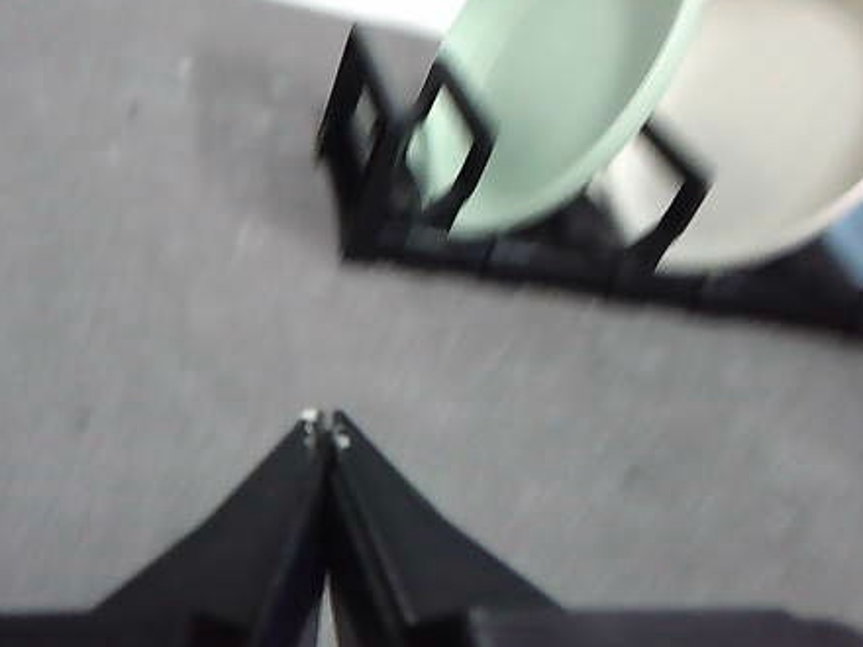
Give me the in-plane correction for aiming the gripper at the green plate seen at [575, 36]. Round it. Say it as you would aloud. right: thirteen centimetres, then up: two centimetres
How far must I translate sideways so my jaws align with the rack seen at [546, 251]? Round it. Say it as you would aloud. right: eleven centimetres
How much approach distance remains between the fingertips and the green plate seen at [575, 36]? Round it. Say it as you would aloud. thirty-seven centimetres
